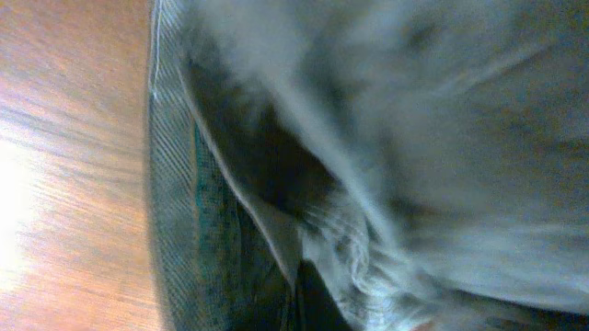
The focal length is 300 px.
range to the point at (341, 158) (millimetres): 162
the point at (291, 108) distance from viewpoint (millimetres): 154
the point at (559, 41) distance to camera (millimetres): 149
